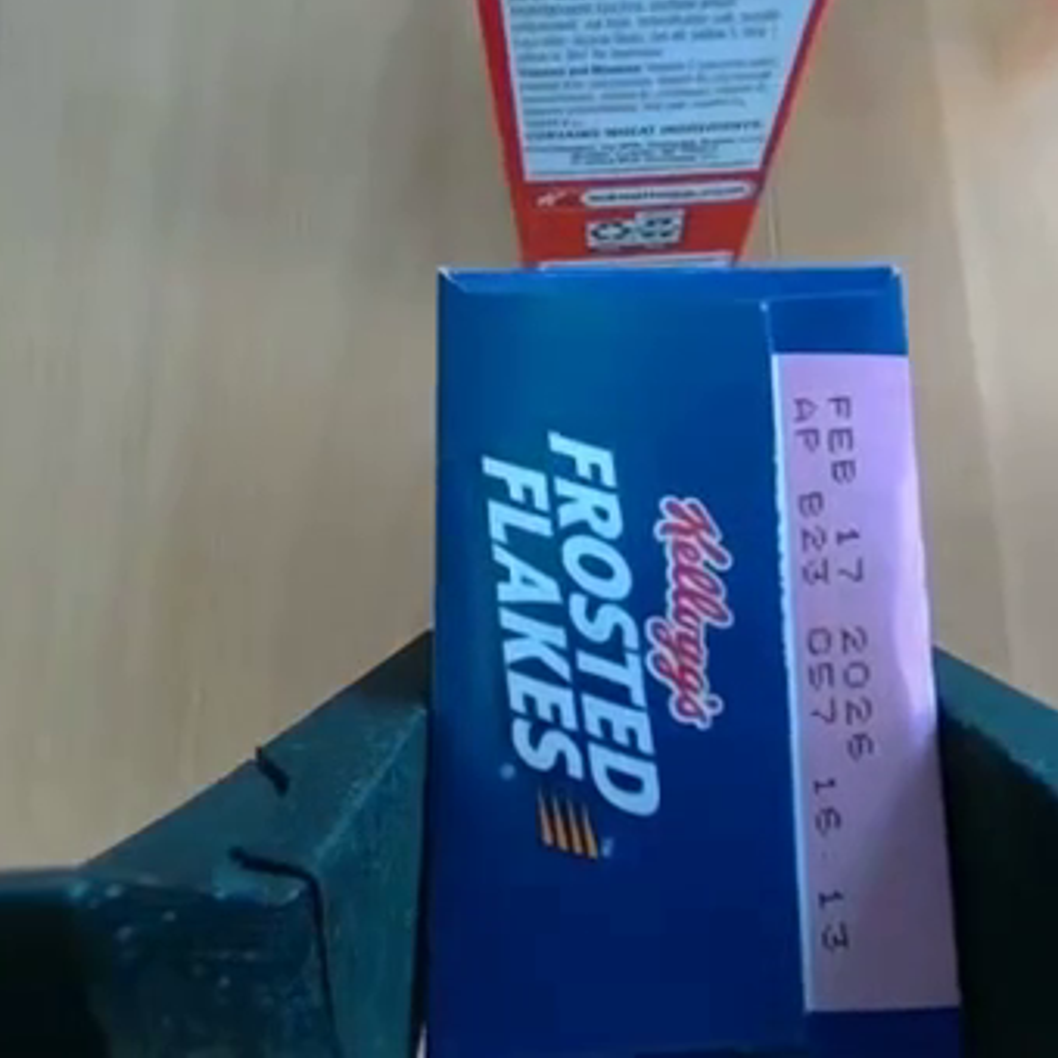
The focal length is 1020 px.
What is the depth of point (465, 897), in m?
0.080
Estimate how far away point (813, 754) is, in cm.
8.2
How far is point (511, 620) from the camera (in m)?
0.084
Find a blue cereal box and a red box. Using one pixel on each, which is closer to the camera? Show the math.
Blue cereal box: pixel (673, 655), depth ≈ 8.3 cm
Red box: pixel (648, 79), depth ≈ 13.6 cm
Compare the depths: 8.3 < 13.6
Closer: blue cereal box
